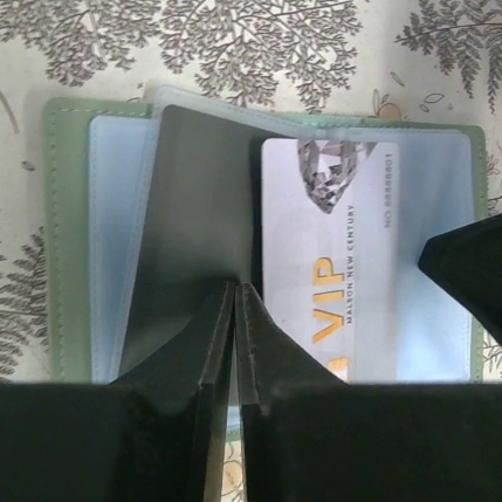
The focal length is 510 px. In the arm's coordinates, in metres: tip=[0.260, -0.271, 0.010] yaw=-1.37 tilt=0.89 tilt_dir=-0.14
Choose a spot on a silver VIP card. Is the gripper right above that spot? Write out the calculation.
Silver VIP card: pixel (329, 238)
Where the gripper would land: (223, 289)
Error right in the picture ≈ 0.032 m
Error up in the picture ≈ 0.016 m
Picture right, in the arm's axes = (cos(yaw), sin(yaw)) = (cos(-1.37), sin(-1.37)) = (0.199, -0.980)
Picture up, in the arm's axes = (-sin(yaw), cos(yaw)) = (0.980, 0.199)
Move = error right × picture right + error up × picture up = 0.032 × (0.199, -0.980) + 0.016 × (0.980, 0.199) = (0.022, -0.028) m
Target = tip + move = (0.260, -0.271) + (0.022, -0.028) = (0.282, -0.299) m
Distance to move = √(0.022² + (-0.028)²) = 0.036 m
Lined up (within 0.02 m)? 0.036 ≥ 0.02, so no
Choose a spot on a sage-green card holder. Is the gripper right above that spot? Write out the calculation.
Sage-green card holder: pixel (57, 238)
Where the gripper would land: (223, 289)
Error right in the picture ≈ -0.049 m
Error up in the picture ≈ 0.016 m
Picture right, in the arm's axes = (cos(yaw), sin(yaw)) = (cos(-1.37), sin(-1.37)) = (0.199, -0.980)
Picture up, in the arm's axes = (-sin(yaw), cos(yaw)) = (0.980, 0.199)
Move = error right × picture right + error up × picture up = -0.049 × (0.199, -0.980) + 0.016 × (0.980, 0.199) = (0.006, 0.051) m
Target = tip + move = (0.260, -0.271) + (0.006, 0.051) = (0.266, -0.220) m
Distance to move = √(0.006² + 0.051²) = 0.051 m
Lined up (within 0.02 m)? 0.051 ≥ 0.02, so no
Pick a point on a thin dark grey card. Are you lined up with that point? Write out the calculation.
Thin dark grey card: pixel (194, 214)
Where the gripper would land: (223, 289)
Error right in the picture ≈ -0.012 m
Error up in the picture ≈ 0.023 m
Picture right, in the arm's axes = (cos(yaw), sin(yaw)) = (cos(-1.37), sin(-1.37)) = (0.199, -0.980)
Picture up, in the arm's axes = (-sin(yaw), cos(yaw)) = (0.980, 0.199)
Move = error right × picture right + error up × picture up = -0.012 × (0.199, -0.980) + 0.023 × (0.980, 0.199) = (0.020, 0.016) m
Target = tip + move = (0.260, -0.271) + (0.020, 0.016) = (0.280, -0.255) m
Distance to move = √(0.020² + 0.016²) = 0.026 m
Lined up (within 0.02 m)? 0.026 ≥ 0.02, so no
